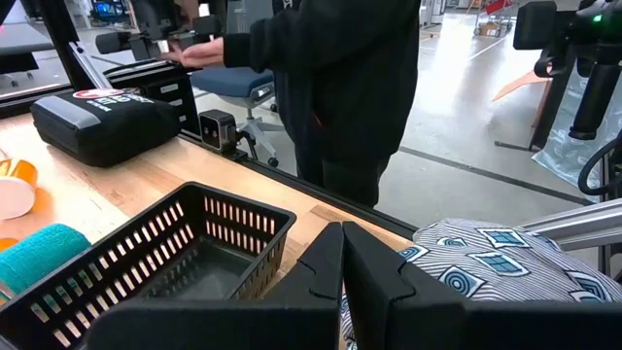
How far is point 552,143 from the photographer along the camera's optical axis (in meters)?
1.793

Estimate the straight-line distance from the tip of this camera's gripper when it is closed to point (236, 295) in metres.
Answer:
0.112

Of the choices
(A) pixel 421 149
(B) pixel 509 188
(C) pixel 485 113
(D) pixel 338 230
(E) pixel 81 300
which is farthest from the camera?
(C) pixel 485 113

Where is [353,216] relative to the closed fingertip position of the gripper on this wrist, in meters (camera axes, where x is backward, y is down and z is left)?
(-0.193, 0.018, -0.028)

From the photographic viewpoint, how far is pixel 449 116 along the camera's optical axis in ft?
7.986

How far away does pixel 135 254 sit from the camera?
0.233 meters

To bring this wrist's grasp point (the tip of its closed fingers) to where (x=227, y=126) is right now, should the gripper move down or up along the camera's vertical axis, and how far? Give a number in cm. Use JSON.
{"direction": "up", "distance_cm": 8.6}

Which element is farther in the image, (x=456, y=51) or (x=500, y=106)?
(x=456, y=51)

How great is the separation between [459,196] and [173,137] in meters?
1.501

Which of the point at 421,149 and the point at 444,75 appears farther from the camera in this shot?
the point at 444,75

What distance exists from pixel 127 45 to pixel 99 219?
339mm

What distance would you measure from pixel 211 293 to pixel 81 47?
2.105ft

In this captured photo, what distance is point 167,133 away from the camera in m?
0.455

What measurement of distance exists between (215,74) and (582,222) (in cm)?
201.4

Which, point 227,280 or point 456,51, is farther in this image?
point 456,51

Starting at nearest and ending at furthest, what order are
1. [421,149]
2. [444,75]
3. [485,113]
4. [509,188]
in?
[509,188] → [421,149] → [485,113] → [444,75]

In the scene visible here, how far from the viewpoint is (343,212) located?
0.307 metres

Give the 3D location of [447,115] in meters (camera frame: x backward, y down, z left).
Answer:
(-2.452, -0.491, -1.048)

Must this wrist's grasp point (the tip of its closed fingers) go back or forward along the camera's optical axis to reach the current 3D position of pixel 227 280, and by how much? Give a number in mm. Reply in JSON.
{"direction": "forward", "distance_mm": 142}

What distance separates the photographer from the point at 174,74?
79.2 centimetres

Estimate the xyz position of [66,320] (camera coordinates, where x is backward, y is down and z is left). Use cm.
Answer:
(-19.6, 9.0, 15.5)

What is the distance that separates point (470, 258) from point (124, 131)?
41.3cm

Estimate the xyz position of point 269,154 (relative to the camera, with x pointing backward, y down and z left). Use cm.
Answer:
(-212.4, -16.0, 29.5)

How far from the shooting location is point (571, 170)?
1.667 meters

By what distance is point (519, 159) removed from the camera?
190.1cm

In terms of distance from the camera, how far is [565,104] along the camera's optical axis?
1.730 metres

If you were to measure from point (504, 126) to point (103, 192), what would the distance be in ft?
8.349
